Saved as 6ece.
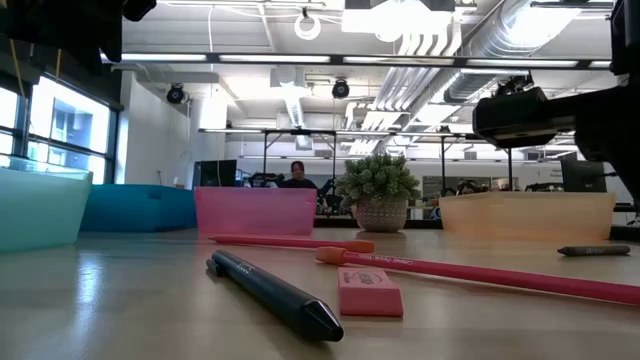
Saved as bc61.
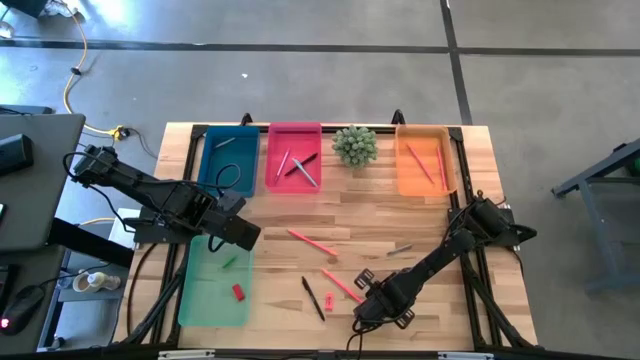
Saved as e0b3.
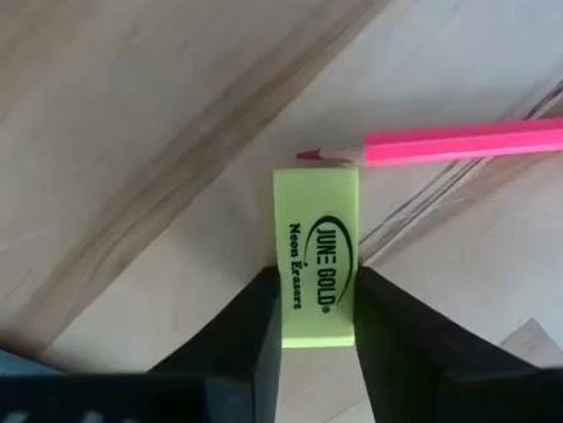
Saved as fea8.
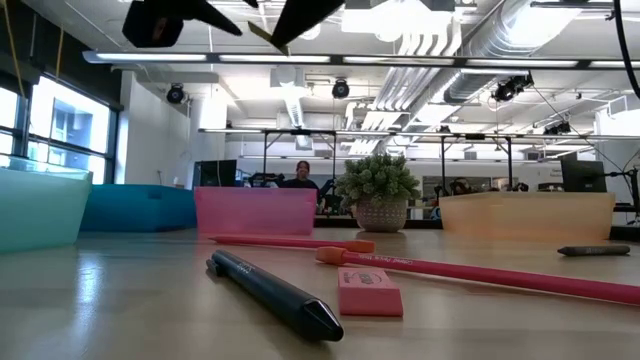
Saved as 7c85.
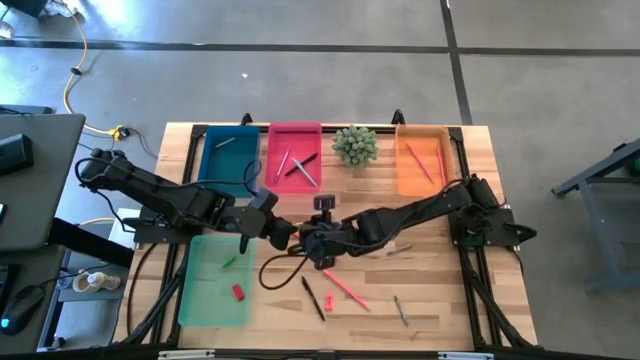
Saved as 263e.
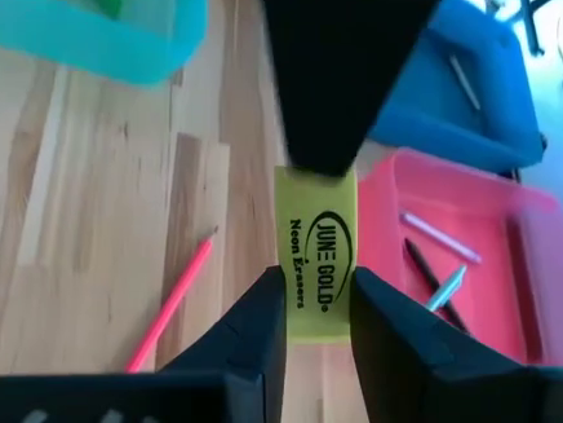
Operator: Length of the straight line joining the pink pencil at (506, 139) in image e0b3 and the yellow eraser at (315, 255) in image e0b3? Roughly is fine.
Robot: 5 centimeters
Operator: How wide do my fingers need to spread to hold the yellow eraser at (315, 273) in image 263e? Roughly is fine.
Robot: 2 centimeters
